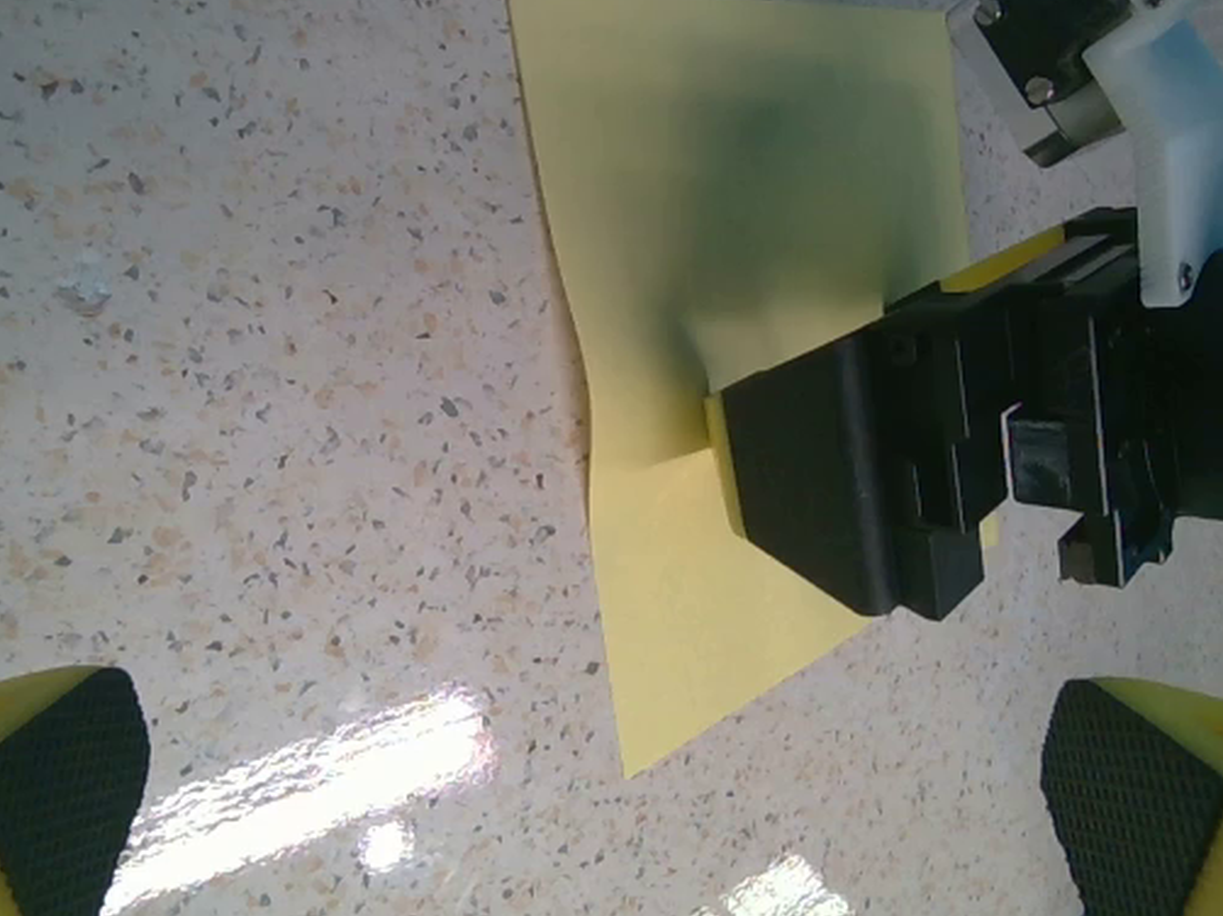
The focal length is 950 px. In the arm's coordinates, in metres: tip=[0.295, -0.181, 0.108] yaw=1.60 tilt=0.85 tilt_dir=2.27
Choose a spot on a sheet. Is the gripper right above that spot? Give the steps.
Sheet: pixel (763, 200)
Spot straight below the gripper: (220, 566)
Gap right in the image ≈ 0.150 m
Gap up in the image ≈ 0.084 m
Image right, in the arm's axes = (cos(yaw), sin(yaw)) = (cos(1.60), sin(1.60)) = (-0.029, 1.000)
Image up, in the arm's axes = (-sin(yaw), cos(yaw)) = (-1.000, -0.029)
Move = gap right · image right + gap up · image up = 0.150 · (-0.029, 1.000) + 0.084 · (-1.000, -0.029) = (-0.088, 0.148) m
New position = tip + move = (0.295, -0.181) + (-0.088, 0.148) = (0.207, -0.033) m
Distance to move = √((-0.088)² + 0.148²) = 0.172 m
Lined up (within 0.02 m)? 0.172 ≥ 0.02, so no
